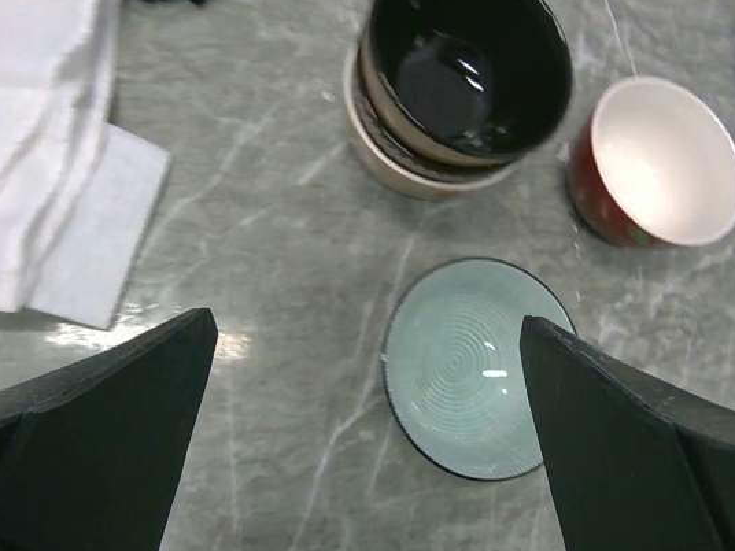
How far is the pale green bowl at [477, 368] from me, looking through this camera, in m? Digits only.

0.298

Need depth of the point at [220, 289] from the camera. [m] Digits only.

0.307

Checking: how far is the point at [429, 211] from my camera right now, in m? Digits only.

0.350

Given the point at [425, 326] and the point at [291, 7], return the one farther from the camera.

point at [291, 7]

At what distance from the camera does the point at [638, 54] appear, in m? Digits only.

0.431

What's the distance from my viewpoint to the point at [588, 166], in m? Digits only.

0.325

